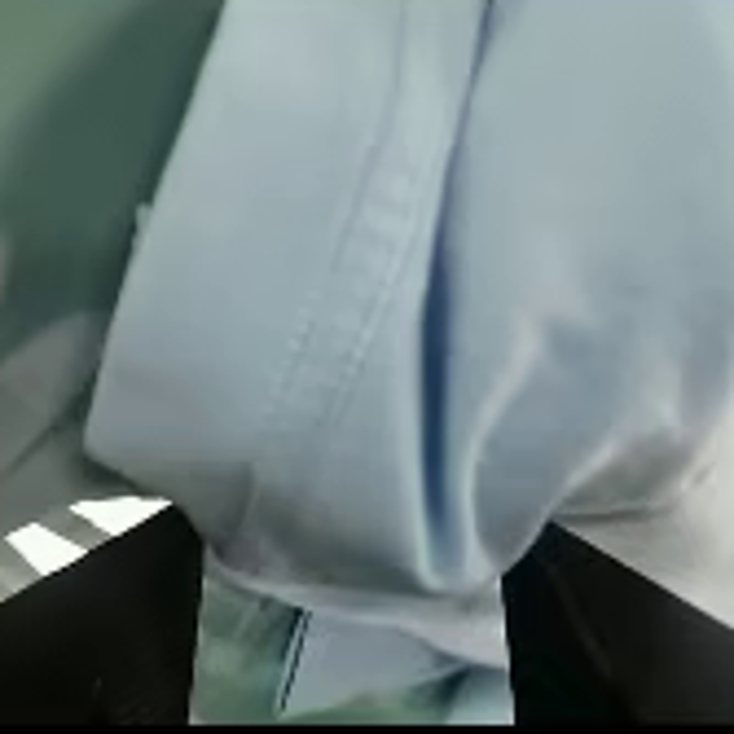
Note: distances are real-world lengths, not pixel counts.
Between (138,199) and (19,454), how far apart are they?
4.1 centimetres

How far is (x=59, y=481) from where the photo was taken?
16.1cm

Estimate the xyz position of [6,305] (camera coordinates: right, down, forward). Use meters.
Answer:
(-0.049, -0.008, 0.142)

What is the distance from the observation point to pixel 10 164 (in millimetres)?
135

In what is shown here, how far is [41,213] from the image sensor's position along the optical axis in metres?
0.141

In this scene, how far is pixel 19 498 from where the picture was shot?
0.157m

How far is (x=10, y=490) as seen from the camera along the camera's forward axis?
15.5 centimetres

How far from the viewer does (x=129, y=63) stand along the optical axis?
5.58 inches

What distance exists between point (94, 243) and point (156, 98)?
22 millimetres

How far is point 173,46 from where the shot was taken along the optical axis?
146 mm

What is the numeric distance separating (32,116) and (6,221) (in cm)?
1.4

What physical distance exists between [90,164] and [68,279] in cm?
1.6

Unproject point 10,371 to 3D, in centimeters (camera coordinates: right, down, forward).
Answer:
(-5.0, 0.1, 14.7)

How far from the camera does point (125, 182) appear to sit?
149 millimetres

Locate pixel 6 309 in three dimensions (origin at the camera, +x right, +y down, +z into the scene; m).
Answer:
(-0.049, -0.008, 0.143)

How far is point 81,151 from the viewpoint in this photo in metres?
0.142
